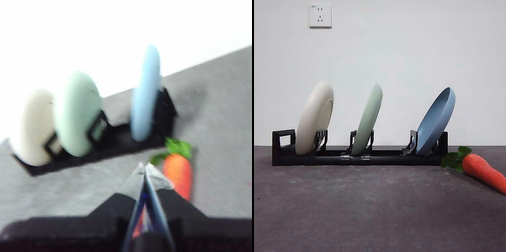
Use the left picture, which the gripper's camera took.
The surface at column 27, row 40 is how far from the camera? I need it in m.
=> 0.849 m
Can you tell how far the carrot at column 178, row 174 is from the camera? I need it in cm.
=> 35.4 cm
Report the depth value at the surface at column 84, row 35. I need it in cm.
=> 79.3 cm
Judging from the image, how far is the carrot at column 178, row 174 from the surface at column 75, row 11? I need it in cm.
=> 63.0 cm
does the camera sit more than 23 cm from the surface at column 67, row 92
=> Yes
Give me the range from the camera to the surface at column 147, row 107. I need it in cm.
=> 41.3 cm
